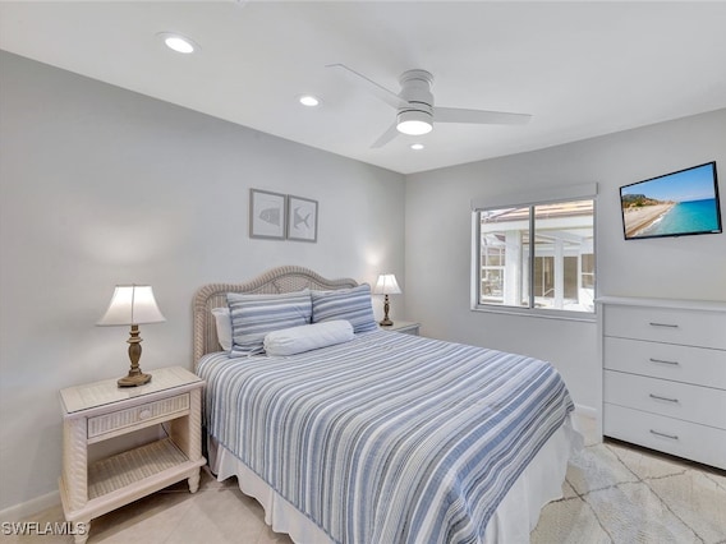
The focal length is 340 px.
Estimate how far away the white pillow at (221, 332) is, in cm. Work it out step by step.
Edges: (219, 307), (229, 351)
Real size ≈ 33.1 cm
Size in the image = √((229 − 219)² + (351 − 307)²) = 45 px
Distance from the camera = focal length × real size ÷ size in the image = 340 × 33.1 ÷ 45 = 250.1 cm
